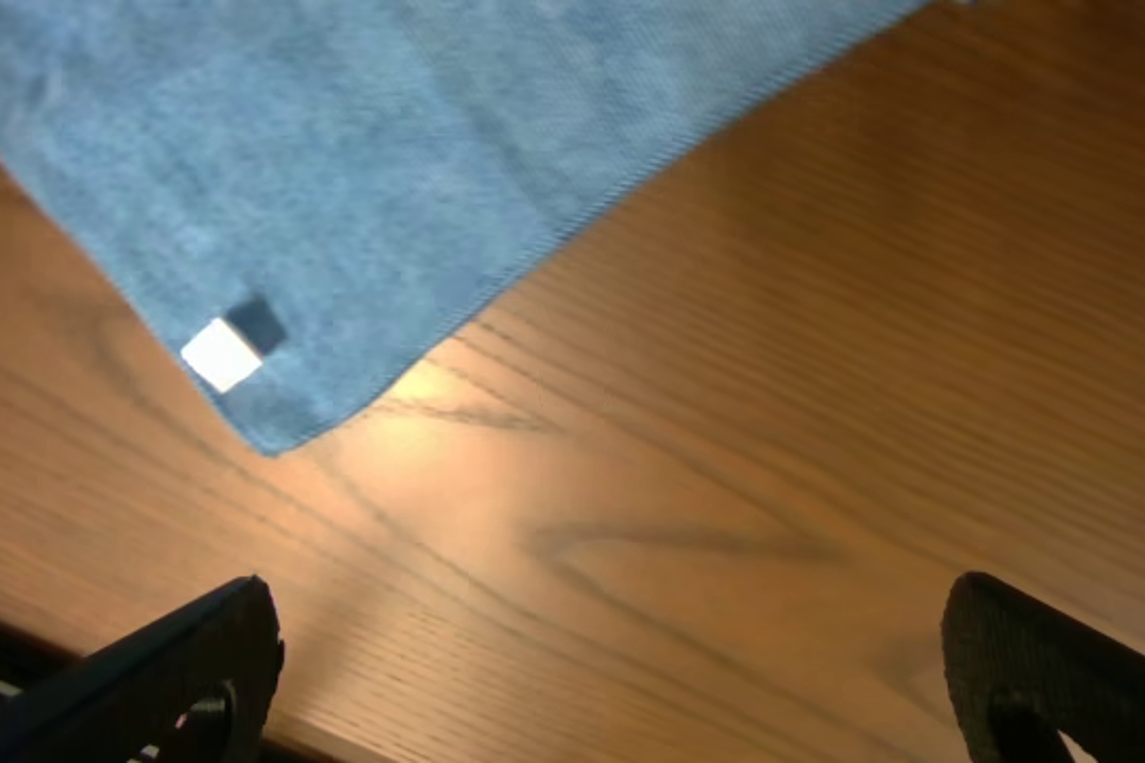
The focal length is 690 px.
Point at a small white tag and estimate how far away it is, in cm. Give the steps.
Pixel: (219, 357)
Opposite edges: (198, 333), (243, 378)
Span in pixels = √((243 - 198)² + (378 - 333)²) = 64 px
Real span ≈ 2.2 cm
Distance from the camera = focal length × real span / span in pixels = 690 × 2.2 / 64 = 23.7 cm
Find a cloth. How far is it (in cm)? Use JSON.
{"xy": [329, 160], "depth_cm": 22.1}
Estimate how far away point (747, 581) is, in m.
0.254
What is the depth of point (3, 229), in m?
0.247
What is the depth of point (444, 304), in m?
0.232
